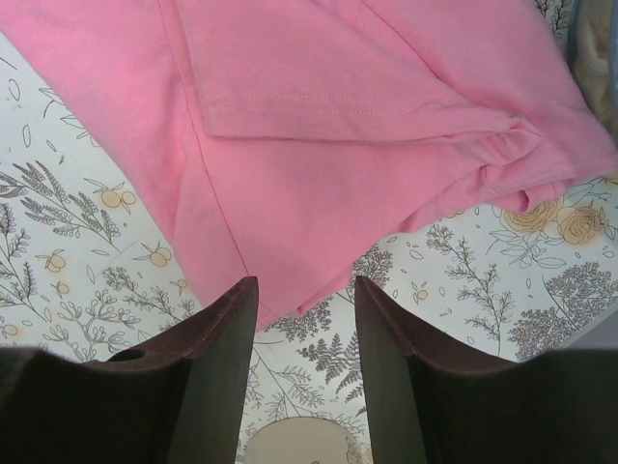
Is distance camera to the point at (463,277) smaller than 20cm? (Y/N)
N
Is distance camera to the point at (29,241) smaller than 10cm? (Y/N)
N
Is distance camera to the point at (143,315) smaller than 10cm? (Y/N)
N
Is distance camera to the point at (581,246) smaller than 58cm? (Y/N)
Y
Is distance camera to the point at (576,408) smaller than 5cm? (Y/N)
Y
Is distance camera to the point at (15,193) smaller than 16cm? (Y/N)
N
